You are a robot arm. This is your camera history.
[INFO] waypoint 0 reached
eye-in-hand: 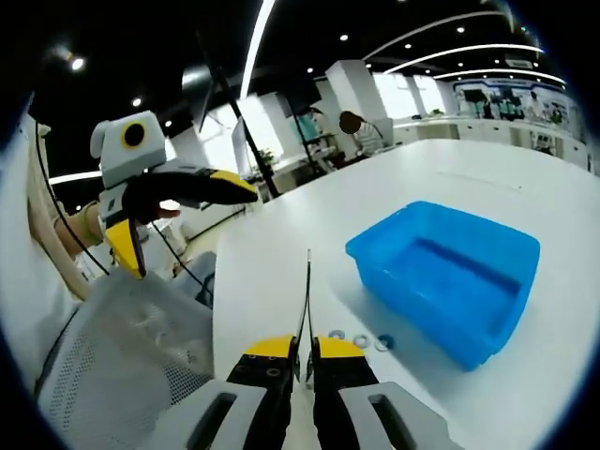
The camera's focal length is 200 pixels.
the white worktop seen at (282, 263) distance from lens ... 12.3 in
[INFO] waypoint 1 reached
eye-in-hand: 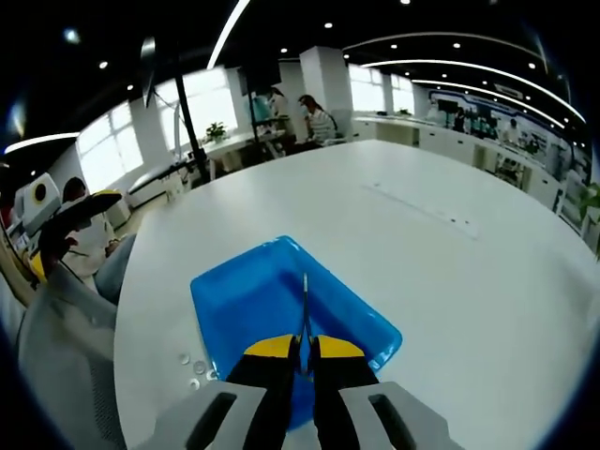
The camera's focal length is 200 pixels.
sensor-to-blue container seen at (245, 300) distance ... 8.4 in
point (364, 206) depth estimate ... 14.2 in
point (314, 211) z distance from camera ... 14.4 in
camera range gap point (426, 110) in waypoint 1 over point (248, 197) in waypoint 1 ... 172.4 in
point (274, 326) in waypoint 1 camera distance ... 7.3 in
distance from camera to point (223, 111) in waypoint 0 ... 131.0 in
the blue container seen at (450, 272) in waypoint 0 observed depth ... 6.4 in
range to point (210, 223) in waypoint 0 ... 159.0 in
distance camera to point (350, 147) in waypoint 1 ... 31.9 in
